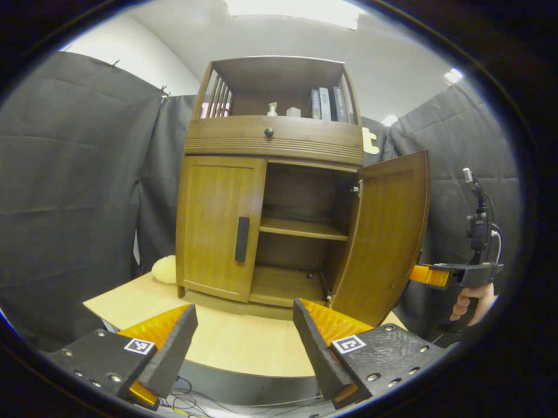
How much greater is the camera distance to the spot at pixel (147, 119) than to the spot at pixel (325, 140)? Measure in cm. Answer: 41.0 cm farther.
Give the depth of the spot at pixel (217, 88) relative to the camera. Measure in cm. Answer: About 70.0 cm from the camera.
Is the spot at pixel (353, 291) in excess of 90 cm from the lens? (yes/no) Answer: No.
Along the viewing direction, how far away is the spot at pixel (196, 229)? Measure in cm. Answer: 58.3 cm.
